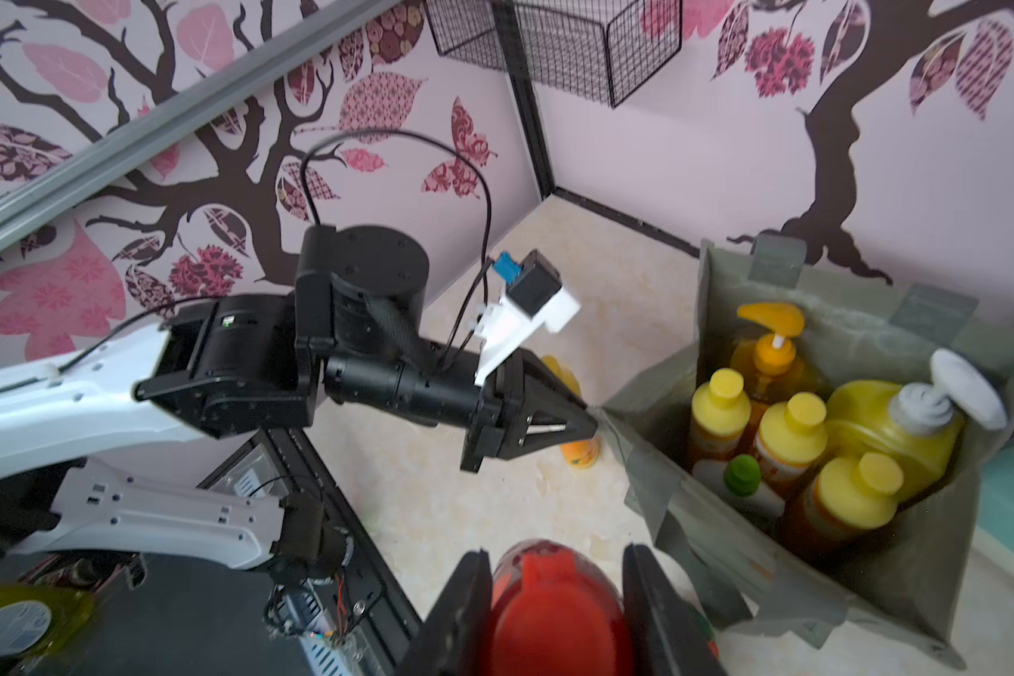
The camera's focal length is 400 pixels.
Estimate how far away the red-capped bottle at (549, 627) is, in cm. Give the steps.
Real size ≈ 2.5 cm
Edges: (486, 627), (627, 627)
Apparent size = 627 − 486 = 141 px
Distance from the camera = focal length × real size ÷ apparent size = 400 × 2.5 ÷ 141 = 7.1 cm
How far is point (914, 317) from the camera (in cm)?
31.1
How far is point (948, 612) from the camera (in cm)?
22.2
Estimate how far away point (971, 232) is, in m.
0.49
